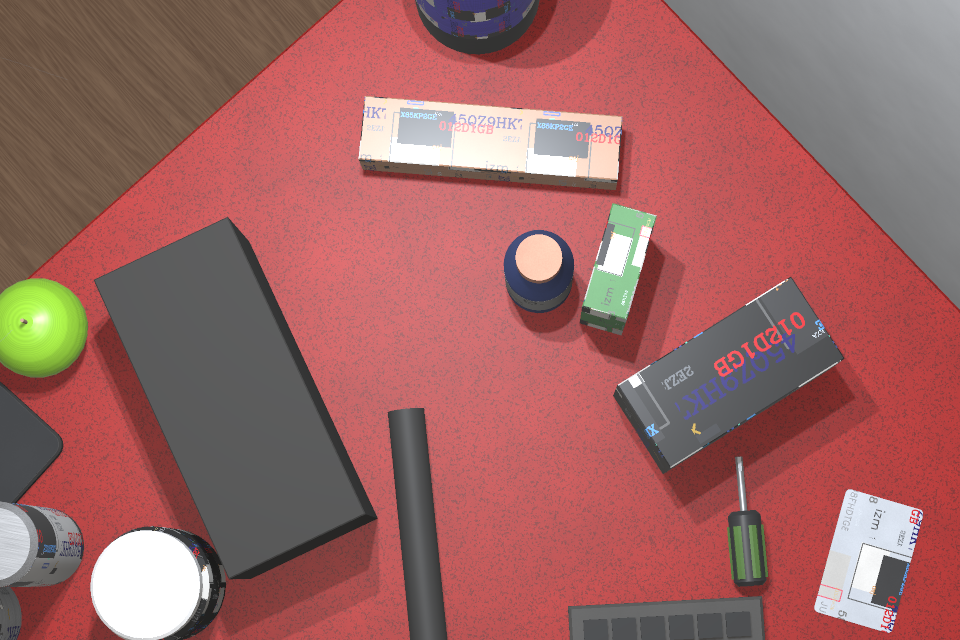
0.5 m — is the jar near (158, 584) closer than that to the camera? Return a boolean.
false
2.1 m — is the card near (868, 561) closer than that to the camera? Return a boolean.
true
0.8 m — is the box near (727, 375) closer than that to the camera? Return a boolean.
false
1.1 m — is the spot at pixel (38, 227) closer than that to the camera? Return a boolean.
false
4 m — is the spot at pixel (52, 166) closer than that to the camera? Return a boolean.
true
0.8 m — is the spot at pixel (386, 481) closer than that to the camera? Return a boolean.
false
How far apart, point to point, are the spot at pixel (602, 327) and the card near (868, 561)?
Best guess: 0.24 m.
